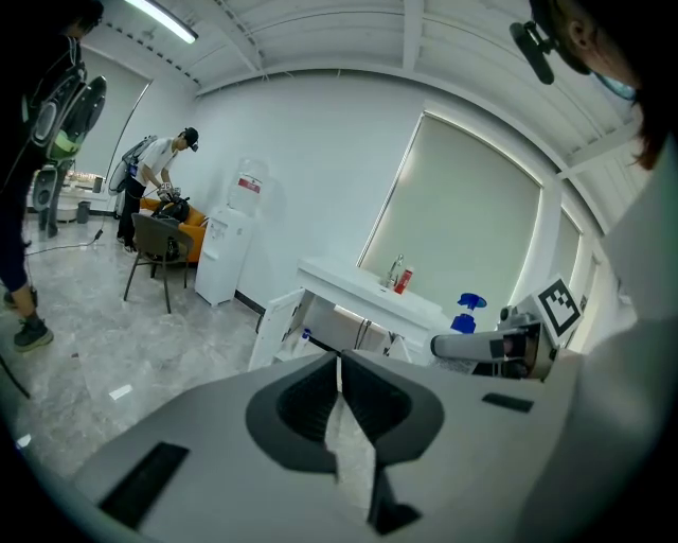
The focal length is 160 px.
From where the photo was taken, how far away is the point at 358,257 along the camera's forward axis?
1285mm

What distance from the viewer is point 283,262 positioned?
1.380m

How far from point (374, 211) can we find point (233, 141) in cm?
187.9

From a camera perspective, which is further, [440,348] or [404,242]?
[404,242]

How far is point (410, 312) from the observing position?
0.719 m

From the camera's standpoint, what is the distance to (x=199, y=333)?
2.977ft

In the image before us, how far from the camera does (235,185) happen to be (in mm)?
1094

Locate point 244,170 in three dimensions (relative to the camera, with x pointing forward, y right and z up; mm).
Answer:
(1072, -783, 843)

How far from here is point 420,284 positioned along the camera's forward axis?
1.326 m

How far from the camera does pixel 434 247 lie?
4.209 feet

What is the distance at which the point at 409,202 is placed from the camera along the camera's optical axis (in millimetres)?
1297

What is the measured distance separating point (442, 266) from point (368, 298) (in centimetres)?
96.3

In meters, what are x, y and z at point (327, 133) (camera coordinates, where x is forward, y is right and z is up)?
(1.226, -0.108, 1.314)

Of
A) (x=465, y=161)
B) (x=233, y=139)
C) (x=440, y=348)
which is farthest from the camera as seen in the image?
(x=233, y=139)

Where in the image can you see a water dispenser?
[228, 249]

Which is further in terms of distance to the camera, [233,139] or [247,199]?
[233,139]

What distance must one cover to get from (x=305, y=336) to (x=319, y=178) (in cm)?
125.8

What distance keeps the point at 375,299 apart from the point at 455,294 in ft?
3.415
